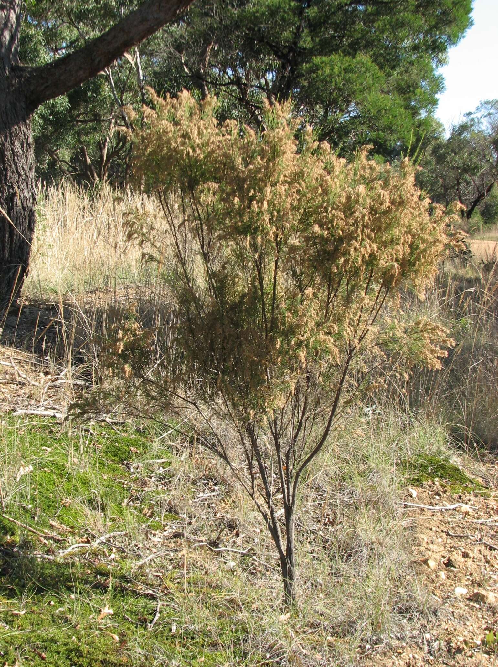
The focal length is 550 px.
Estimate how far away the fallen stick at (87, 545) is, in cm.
292.2
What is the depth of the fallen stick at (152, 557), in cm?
292.4
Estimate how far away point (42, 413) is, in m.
3.904
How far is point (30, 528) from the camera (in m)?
2.916
